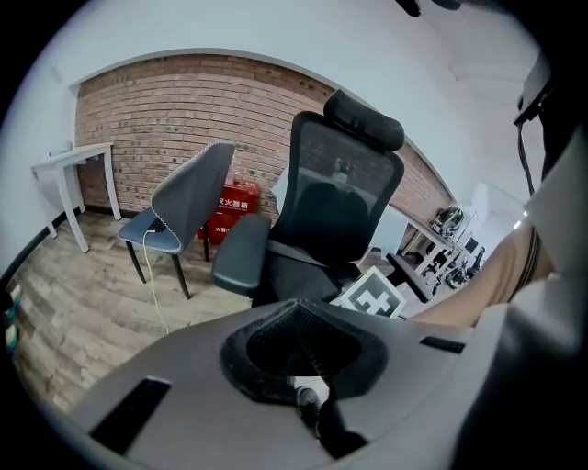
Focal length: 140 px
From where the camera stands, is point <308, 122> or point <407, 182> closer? point <308, 122>
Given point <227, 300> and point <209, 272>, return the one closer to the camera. point <227, 300>
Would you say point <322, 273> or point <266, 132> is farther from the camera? point <266, 132>
